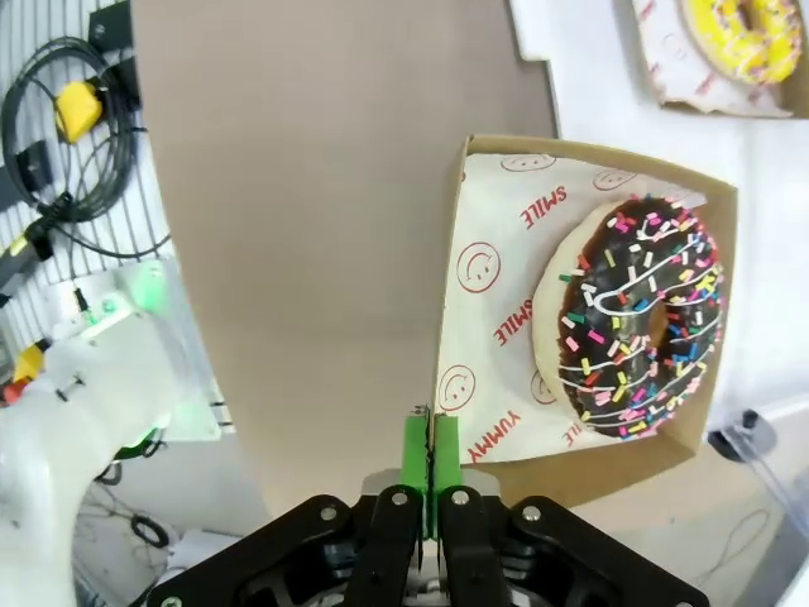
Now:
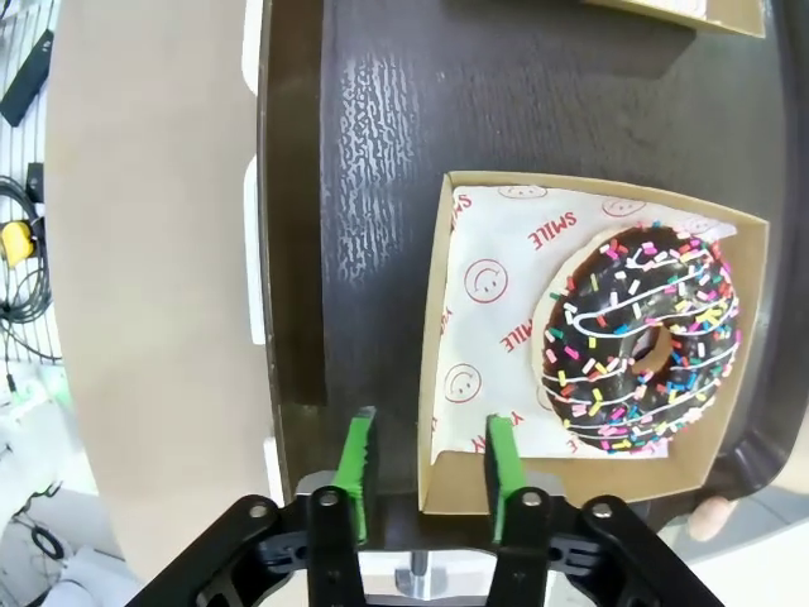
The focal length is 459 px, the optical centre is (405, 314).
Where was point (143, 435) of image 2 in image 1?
[309, 285]
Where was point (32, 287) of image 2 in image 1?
[102, 165]
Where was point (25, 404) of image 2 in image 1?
[102, 322]
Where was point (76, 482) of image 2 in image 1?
[185, 429]
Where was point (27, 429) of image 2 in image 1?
[106, 353]
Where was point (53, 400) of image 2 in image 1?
[142, 312]
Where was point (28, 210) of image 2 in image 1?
[95, 63]
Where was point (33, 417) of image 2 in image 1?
[114, 337]
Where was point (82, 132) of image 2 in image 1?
out of view
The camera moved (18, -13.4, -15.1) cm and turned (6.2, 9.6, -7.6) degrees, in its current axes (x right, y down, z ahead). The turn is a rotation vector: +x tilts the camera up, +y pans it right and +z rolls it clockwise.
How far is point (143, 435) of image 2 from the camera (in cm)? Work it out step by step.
Same point in image 1: (309, 285)
Lens distortion: too large to triangulate
Depth ≈ 44.4 cm
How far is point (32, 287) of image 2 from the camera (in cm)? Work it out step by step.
Same point in image 1: (102, 165)
Lens distortion: too large to triangulate
Depth ≈ 52.9 cm
